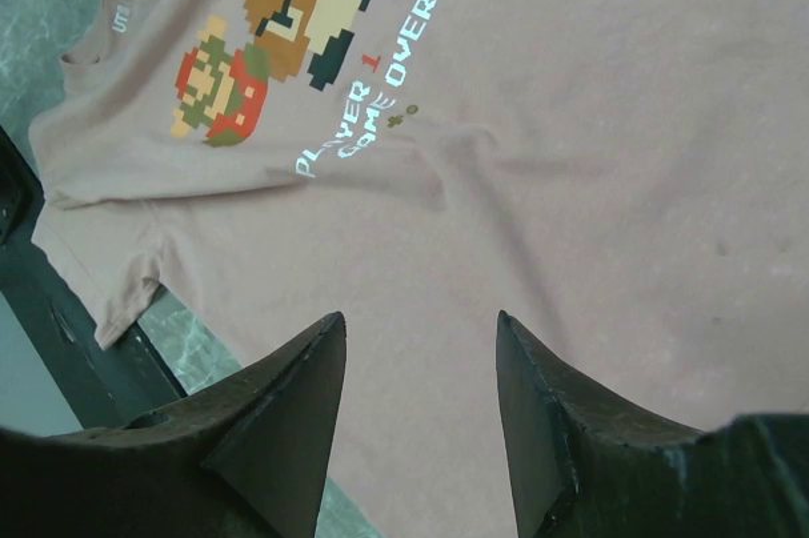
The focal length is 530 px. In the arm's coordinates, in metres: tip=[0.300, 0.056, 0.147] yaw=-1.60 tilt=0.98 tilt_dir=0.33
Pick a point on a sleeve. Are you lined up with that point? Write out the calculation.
Sleeve: pixel (104, 248)
Where the gripper would land, going straight down: (552, 302)
Error right in the image ≈ -0.391 m
Error up in the image ≈ 0.034 m
Image right, in the arm's axes = (cos(yaw), sin(yaw)) = (cos(-1.60), sin(-1.60)) = (-0.029, -1.000)
Image up, in the arm's axes = (-sin(yaw), cos(yaw)) = (1.000, -0.029)
Move = error right × image right + error up × image up = -0.391 × (-0.029, -1.000) + 0.034 × (1.000, -0.029) = (0.045, 0.390) m
Goal = tip + move = (0.300, 0.056) + (0.045, 0.390) = (0.345, 0.446) m
Length of the move = √(0.045² + 0.390²) = 0.393 m
Lined up (within 0.02 m)? 0.393 ≥ 0.02, so no
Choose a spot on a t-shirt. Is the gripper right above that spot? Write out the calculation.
T-shirt: pixel (591, 141)
Where the gripper would land, going straight down: (552, 302)
Error right in the image ≈ 0.020 m
Error up in the image ≈ 0.081 m
Image right, in the arm's axes = (cos(yaw), sin(yaw)) = (cos(-1.60), sin(-1.60)) = (-0.029, -1.000)
Image up, in the arm's axes = (-sin(yaw), cos(yaw)) = (1.000, -0.029)
Move = error right × image right + error up × image up = 0.020 × (-0.029, -1.000) + 0.081 × (1.000, -0.029) = (0.080, -0.022) m
Goal = tip + move = (0.300, 0.056) + (0.080, -0.022) = (0.380, 0.034) m
Length of the move = √(0.080² + (-0.022)²) = 0.083 m
Lined up (within 0.02 m)? 0.083 ≥ 0.02, so no
